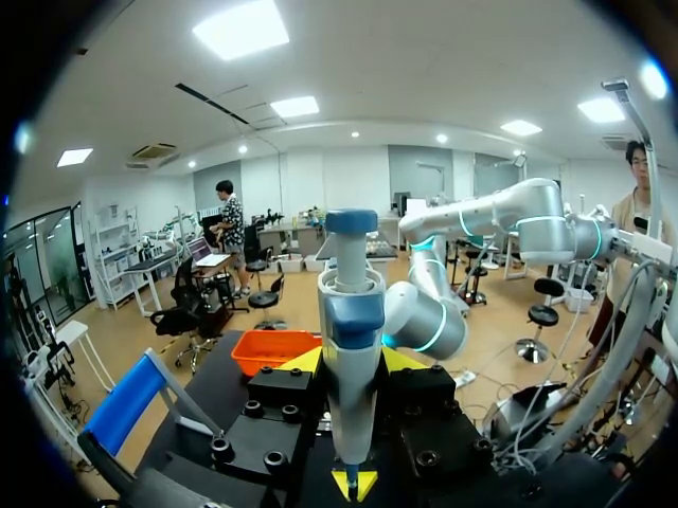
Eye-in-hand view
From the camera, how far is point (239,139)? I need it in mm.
3202 millimetres
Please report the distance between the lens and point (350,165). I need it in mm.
4909 millimetres
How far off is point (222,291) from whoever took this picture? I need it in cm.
270.2 centimetres
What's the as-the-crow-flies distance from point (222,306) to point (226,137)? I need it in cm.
297.1 centimetres
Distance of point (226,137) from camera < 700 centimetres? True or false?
true
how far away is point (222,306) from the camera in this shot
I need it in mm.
2516 millimetres
